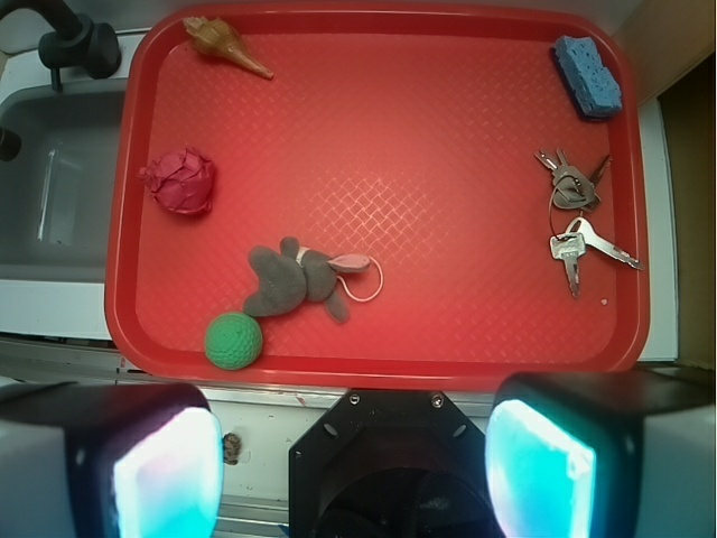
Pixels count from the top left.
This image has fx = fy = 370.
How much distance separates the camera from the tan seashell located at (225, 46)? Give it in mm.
approx. 291 millimeters
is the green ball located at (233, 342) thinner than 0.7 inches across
no
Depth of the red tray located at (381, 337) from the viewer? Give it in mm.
approx. 281 millimeters
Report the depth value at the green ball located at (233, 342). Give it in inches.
approx. 10 inches
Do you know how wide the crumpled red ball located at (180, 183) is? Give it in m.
approx. 0.05 meters
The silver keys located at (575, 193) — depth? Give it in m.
approx. 0.28 meters
